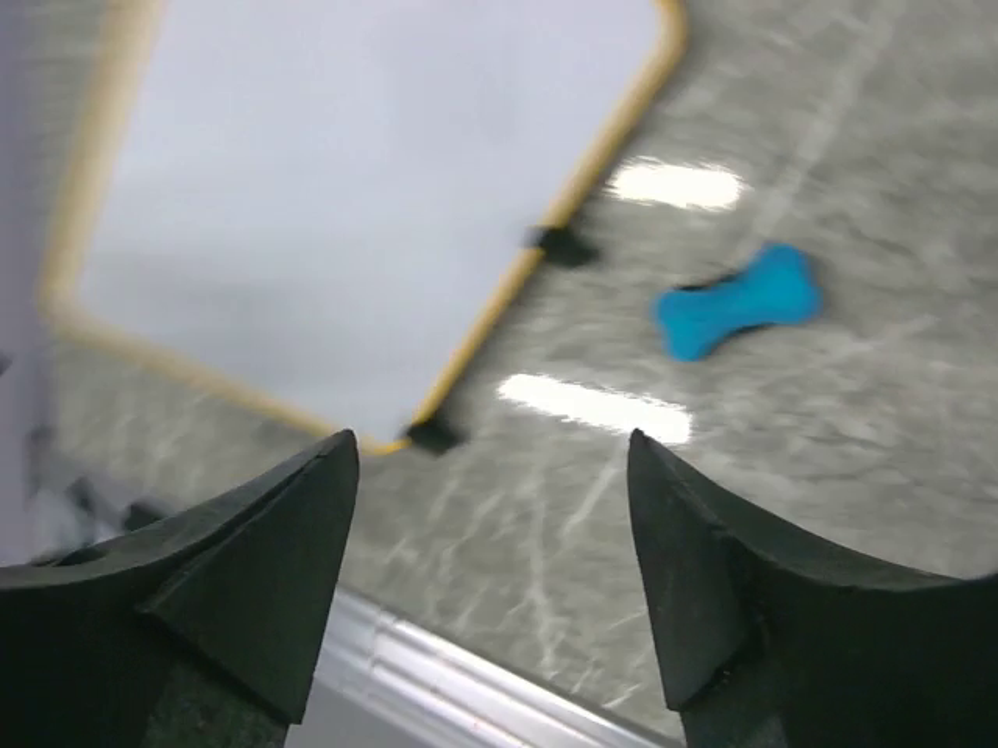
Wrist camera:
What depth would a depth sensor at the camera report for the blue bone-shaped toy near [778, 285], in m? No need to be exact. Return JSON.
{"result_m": 0.28}

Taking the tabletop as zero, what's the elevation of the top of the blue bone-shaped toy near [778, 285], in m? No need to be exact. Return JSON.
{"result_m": 0.02}

